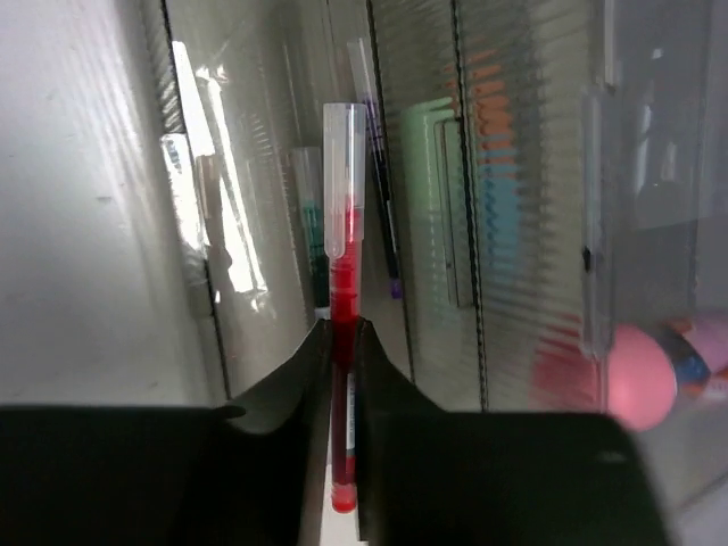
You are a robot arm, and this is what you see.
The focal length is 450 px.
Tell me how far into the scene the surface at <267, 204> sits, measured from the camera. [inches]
around 9.1 in
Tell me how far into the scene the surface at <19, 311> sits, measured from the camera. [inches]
around 7.3 in
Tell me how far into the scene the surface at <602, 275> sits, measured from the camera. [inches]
around 4.7 in
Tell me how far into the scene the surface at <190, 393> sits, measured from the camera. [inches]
around 9.0 in
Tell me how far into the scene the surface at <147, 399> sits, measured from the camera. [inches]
around 8.5 in
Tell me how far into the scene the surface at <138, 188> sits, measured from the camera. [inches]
around 7.9 in
